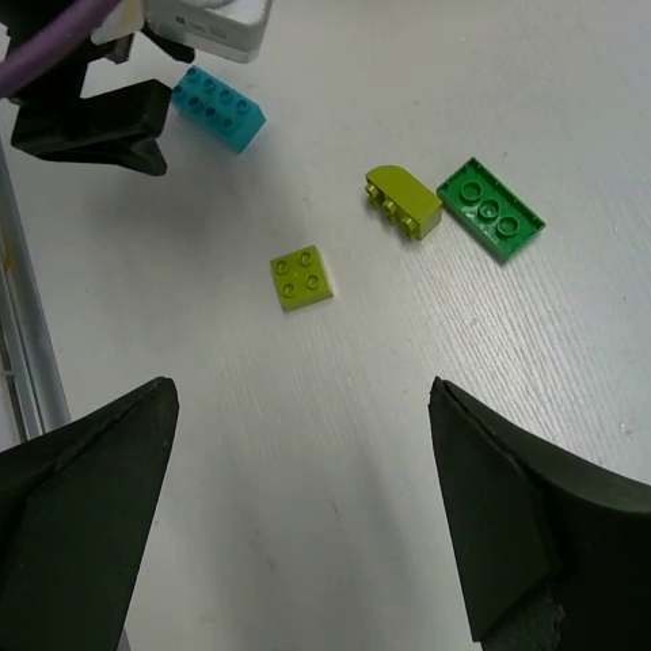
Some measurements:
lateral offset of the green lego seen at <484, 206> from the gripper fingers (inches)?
4.2 to the right
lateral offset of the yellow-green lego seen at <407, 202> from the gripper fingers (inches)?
2.2 to the right
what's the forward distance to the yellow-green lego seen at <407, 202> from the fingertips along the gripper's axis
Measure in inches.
7.2
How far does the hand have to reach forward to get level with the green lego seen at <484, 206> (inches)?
7.6
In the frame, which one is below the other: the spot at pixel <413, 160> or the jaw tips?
the jaw tips
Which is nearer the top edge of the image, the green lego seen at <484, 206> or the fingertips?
the green lego seen at <484, 206>
